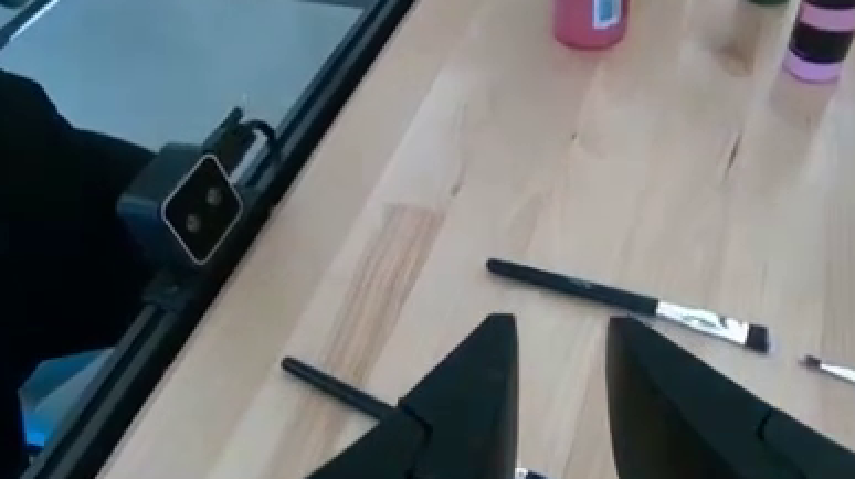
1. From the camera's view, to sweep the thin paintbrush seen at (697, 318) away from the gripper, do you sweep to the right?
yes
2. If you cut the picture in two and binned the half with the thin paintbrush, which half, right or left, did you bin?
right
